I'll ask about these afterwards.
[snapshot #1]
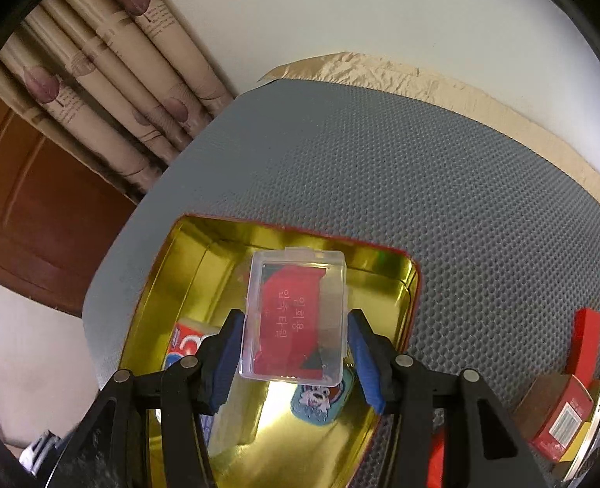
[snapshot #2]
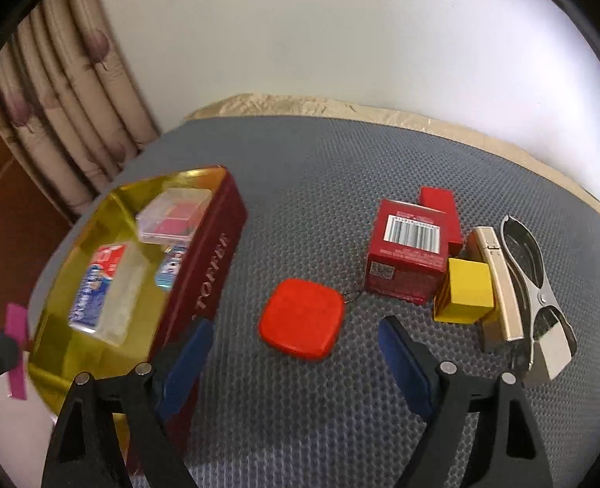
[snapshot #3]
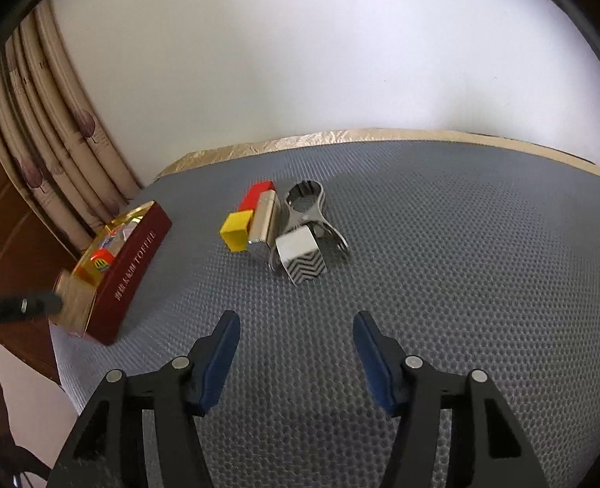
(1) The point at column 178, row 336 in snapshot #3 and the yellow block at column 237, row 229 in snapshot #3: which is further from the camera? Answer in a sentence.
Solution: Between the point at column 178, row 336 in snapshot #3 and the yellow block at column 237, row 229 in snapshot #3, the greater distance from the camera belongs to the yellow block at column 237, row 229 in snapshot #3.
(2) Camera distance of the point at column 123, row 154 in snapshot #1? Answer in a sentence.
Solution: From where the picture was taken, the point at column 123, row 154 in snapshot #1 is about 0.441m away.
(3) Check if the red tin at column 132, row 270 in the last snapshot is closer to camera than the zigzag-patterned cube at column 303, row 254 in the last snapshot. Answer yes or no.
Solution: No.
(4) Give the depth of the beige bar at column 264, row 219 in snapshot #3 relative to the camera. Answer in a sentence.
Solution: The camera is separated from the beige bar at column 264, row 219 in snapshot #3 by 0.214m.
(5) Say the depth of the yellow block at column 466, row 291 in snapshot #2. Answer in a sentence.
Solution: The yellow block at column 466, row 291 in snapshot #2 has a depth from the camera of 0.106m.
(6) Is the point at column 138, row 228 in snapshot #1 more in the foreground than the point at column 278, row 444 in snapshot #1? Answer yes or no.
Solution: No.
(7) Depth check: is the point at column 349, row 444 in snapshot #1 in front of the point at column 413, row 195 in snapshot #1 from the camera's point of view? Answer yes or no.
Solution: Yes.
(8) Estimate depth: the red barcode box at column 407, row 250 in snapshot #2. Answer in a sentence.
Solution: From the lens, the red barcode box at column 407, row 250 in snapshot #2 is about 0.114m away.
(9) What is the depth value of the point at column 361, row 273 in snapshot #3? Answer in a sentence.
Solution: The point at column 361, row 273 in snapshot #3 lies at roughly 0.175m from the camera.
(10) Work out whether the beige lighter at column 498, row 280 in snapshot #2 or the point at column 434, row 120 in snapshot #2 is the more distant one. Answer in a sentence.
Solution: From the camera's viewpoint, the farther of the beige lighter at column 498, row 280 in snapshot #2 and the point at column 434, row 120 in snapshot #2 is the point at column 434, row 120 in snapshot #2.
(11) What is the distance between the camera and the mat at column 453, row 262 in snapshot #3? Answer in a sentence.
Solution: The mat at column 453, row 262 in snapshot #3 sits 0.153m from the camera.
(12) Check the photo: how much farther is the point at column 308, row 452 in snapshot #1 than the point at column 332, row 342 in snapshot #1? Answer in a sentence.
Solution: From the viewpoint, the point at column 308, row 452 in snapshot #1 is farther than the point at column 332, row 342 in snapshot #1 by approximately 0.028m.
